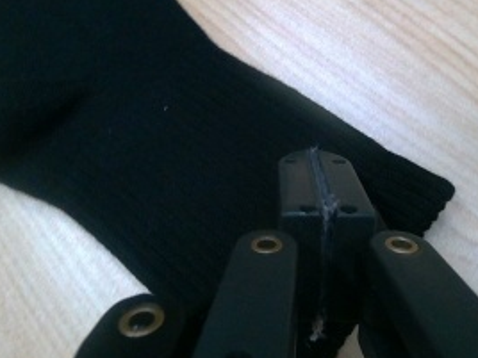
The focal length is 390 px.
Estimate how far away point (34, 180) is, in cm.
11.8
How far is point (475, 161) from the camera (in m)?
0.115
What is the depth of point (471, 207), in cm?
11.0
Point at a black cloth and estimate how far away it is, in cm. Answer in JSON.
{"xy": [111, 116], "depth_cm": 11.8}
